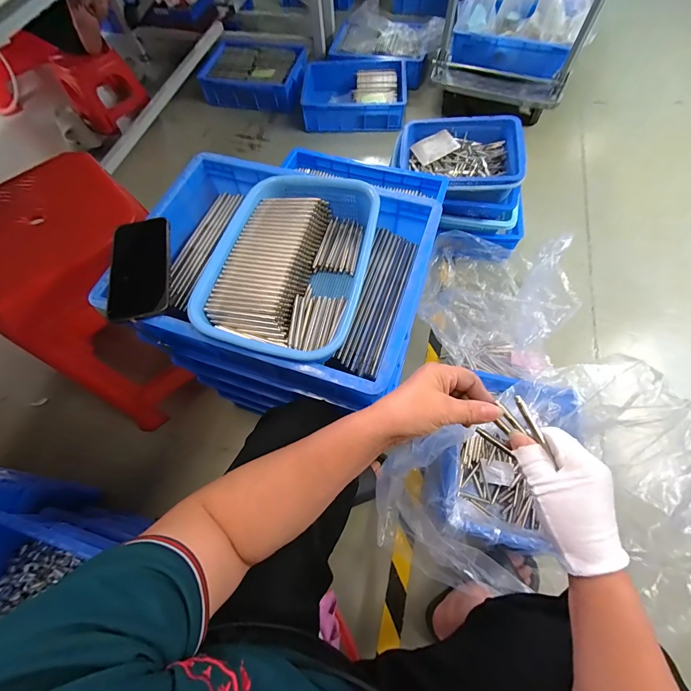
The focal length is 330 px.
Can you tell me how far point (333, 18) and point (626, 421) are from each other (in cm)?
189.8

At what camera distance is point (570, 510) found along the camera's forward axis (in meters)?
0.277

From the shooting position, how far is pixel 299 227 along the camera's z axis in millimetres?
492

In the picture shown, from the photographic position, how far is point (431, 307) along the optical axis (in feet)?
2.938

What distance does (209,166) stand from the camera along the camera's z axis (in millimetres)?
551

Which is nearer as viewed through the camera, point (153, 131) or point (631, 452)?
point (631, 452)

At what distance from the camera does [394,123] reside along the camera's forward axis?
4.312ft

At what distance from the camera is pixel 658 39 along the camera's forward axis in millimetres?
1448

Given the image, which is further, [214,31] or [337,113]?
[214,31]

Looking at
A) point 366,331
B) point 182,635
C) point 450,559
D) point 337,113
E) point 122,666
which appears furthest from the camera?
point 337,113

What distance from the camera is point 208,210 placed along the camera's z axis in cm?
57.4

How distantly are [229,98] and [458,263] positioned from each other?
125.3 cm

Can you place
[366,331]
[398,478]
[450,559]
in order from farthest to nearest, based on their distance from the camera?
1. [398,478]
2. [450,559]
3. [366,331]

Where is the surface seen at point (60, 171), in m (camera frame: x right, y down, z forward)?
(-0.506, -0.309, 0.592)

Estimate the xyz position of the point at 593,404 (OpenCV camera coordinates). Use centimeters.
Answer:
(44.6, 10.6, 60.0)

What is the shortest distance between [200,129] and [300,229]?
1379 mm

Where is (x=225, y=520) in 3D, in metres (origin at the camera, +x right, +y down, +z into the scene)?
(-0.112, 0.163, 0.312)

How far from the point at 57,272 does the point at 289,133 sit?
3.746 ft

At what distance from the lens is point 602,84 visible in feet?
4.723

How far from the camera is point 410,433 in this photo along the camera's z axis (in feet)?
1.033

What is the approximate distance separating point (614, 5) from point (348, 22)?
1.186 metres

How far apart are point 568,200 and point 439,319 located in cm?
70.7

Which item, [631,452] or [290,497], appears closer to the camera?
[290,497]
